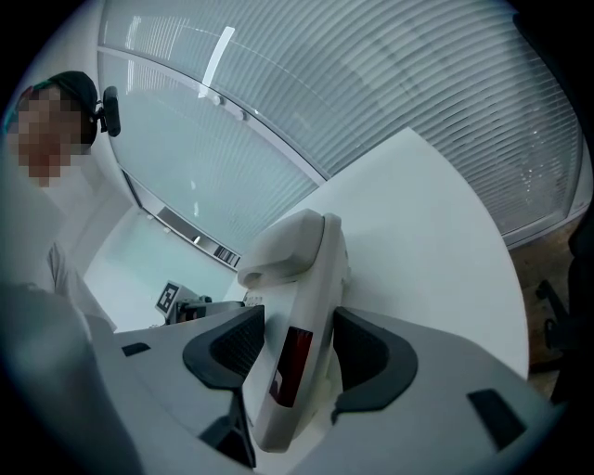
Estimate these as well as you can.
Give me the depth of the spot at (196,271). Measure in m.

Approximately 1.616 m.

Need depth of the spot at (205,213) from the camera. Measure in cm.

I'd estimate 83.8 cm.

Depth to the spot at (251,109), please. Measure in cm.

About 33.9 cm from the camera.

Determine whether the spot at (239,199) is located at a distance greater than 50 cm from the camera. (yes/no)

Yes.

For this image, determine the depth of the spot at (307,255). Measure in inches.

The spot at (307,255) sits about 3.5 in away.

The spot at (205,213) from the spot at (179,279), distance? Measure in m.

It comes to 1.331 m.

